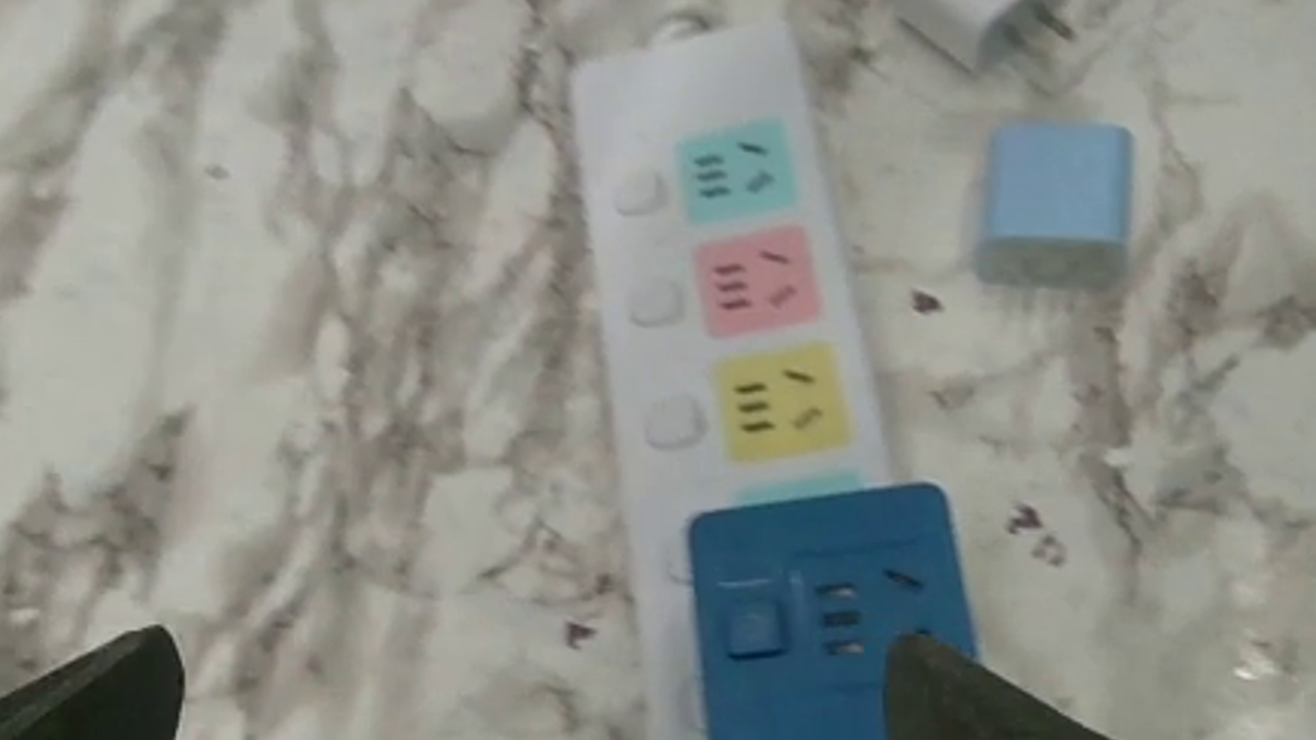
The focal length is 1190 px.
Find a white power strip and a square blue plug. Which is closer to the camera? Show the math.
White power strip: pixel (705, 186), depth ≈ 37.8 cm
Square blue plug: pixel (811, 586), depth ≈ 26.1 cm
Comparison: 26.1 < 37.8
Closer: square blue plug
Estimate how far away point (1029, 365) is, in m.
0.365
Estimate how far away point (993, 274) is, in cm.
37.2
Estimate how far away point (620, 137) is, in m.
0.393
